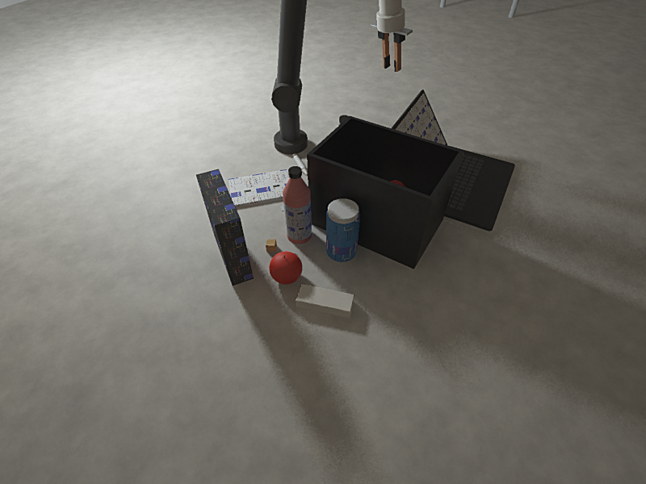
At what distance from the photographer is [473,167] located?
118.9 centimetres

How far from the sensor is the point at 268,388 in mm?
743

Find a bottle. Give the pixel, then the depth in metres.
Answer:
(297, 207), 0.902 metres

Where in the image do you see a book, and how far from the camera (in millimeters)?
(257, 188), 1129 millimeters

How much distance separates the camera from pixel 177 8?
223.8cm

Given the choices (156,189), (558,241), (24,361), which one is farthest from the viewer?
(156,189)

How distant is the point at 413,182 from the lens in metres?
1.015

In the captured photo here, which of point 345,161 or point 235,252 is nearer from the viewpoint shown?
point 235,252

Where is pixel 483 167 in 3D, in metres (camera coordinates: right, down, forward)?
(0.490, -0.228, 1.191)

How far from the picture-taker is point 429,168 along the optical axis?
3.154 feet

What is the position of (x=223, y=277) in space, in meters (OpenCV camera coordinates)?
(-0.237, 0.083, 0.924)

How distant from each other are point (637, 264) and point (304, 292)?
31.93 inches

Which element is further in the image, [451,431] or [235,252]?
[235,252]

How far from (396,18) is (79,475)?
1.155m

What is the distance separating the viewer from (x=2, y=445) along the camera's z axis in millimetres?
676

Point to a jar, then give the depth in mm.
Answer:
(342, 230), 865 mm

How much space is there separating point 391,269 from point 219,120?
871 millimetres

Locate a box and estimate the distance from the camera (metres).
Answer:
(225, 226), 0.772 metres

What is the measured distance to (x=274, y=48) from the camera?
184.0 centimetres

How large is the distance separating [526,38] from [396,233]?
164.7 cm

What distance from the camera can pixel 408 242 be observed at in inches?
35.02
